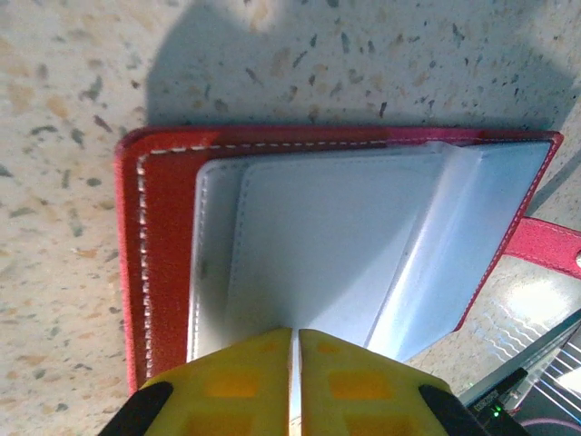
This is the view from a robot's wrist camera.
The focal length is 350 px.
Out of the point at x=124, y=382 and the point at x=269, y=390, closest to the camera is the point at x=269, y=390.
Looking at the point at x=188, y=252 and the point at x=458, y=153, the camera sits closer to the point at x=188, y=252.
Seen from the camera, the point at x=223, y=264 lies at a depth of 7cm.
